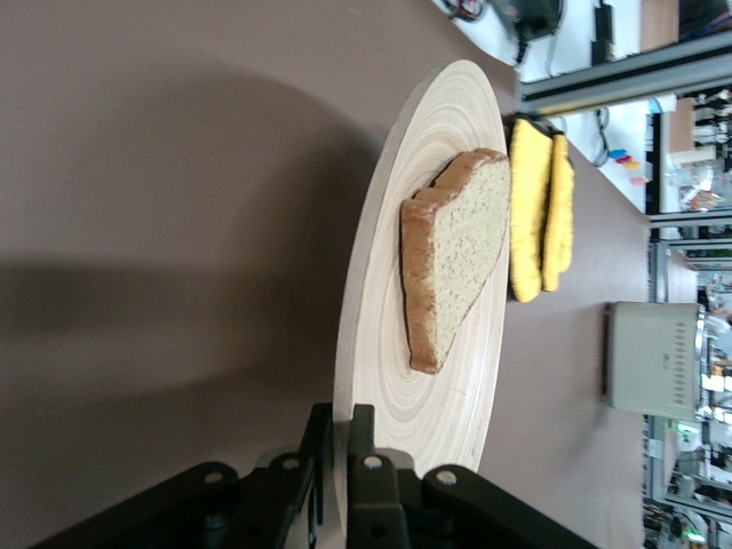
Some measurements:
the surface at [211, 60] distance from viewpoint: 23.4 centimetres.
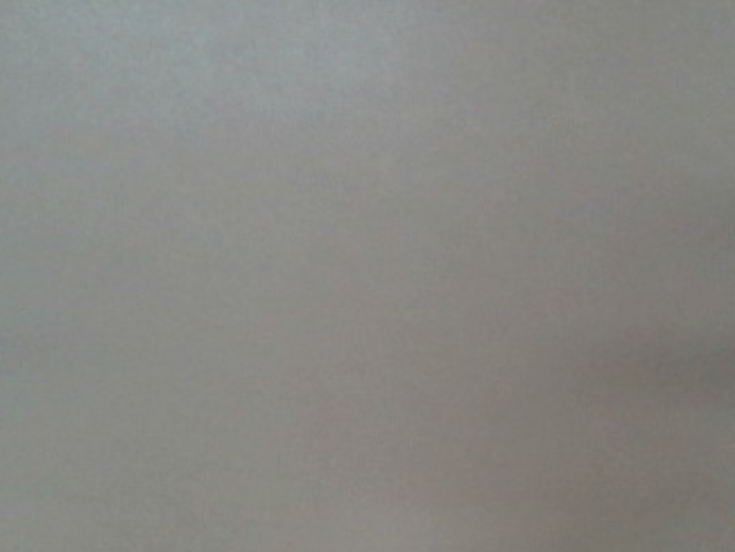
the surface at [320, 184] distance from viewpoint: 59.4 centimetres.
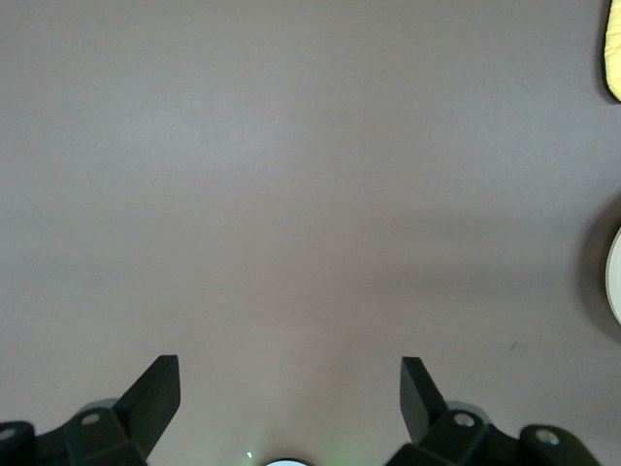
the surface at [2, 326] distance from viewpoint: 68.2 centimetres.
